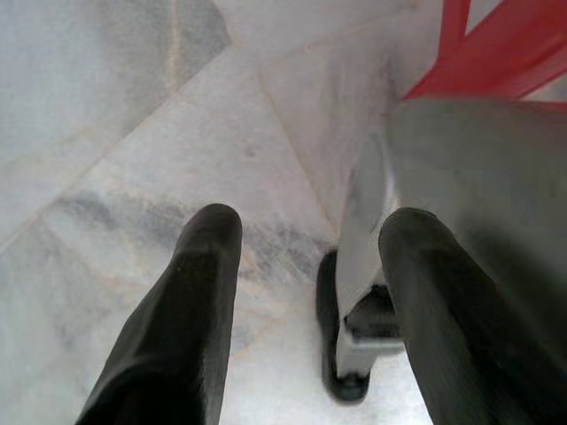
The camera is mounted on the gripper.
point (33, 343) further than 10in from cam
Yes
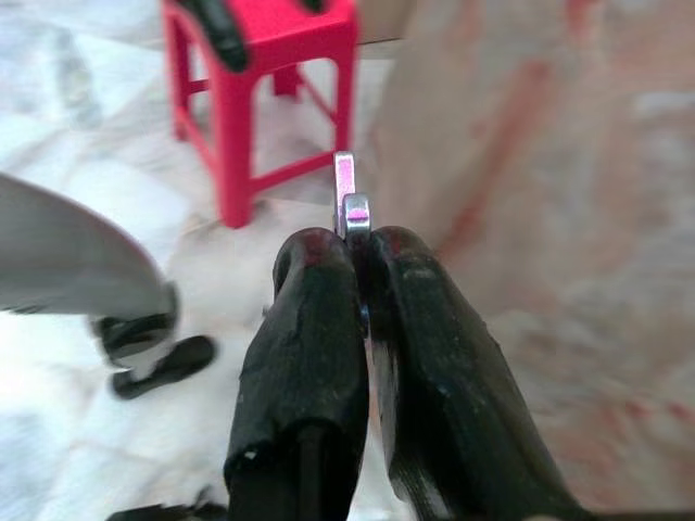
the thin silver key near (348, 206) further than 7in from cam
No
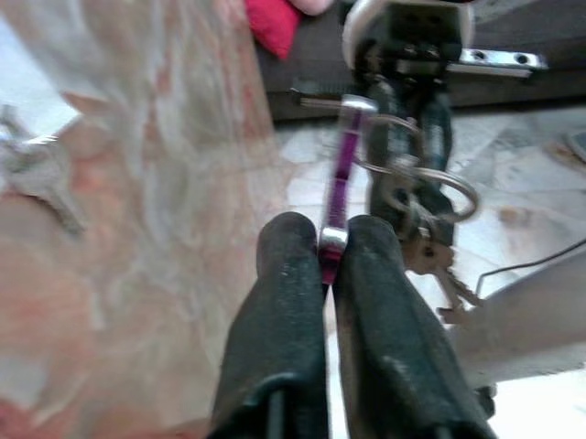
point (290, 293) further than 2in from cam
Yes
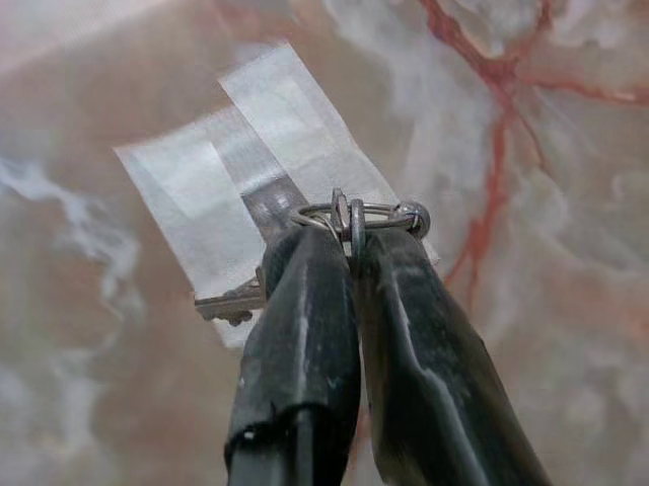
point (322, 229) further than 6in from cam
No
